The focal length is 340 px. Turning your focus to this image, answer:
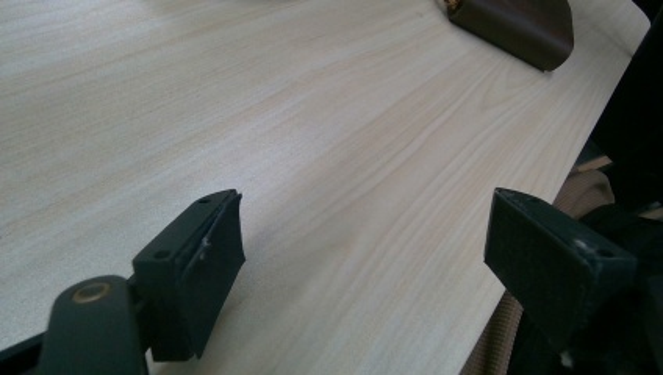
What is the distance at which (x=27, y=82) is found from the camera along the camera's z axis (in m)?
0.123

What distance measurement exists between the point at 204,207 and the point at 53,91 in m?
0.092

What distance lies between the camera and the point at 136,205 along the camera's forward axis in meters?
0.120

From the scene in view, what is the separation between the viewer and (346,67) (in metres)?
0.188

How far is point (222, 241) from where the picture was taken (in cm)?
8.5

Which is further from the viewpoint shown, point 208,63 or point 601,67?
point 601,67

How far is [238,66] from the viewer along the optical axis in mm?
162

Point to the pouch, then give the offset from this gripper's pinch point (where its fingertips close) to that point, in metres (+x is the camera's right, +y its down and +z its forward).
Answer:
(518,25), offset (0.127, -0.125, 0.134)

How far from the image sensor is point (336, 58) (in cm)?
18.9

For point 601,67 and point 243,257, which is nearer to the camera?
point 243,257

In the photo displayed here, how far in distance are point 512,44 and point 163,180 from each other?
10.37 inches

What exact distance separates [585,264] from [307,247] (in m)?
0.094

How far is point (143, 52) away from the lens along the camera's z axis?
14.6 centimetres

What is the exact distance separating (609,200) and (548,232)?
1.183 ft

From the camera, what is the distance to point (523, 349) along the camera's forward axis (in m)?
0.220

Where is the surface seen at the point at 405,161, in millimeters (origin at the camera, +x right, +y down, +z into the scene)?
(39, -13, 176)

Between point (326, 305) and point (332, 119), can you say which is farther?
point (332, 119)

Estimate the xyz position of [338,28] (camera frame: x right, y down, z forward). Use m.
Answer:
(0.005, -0.094, 0.200)
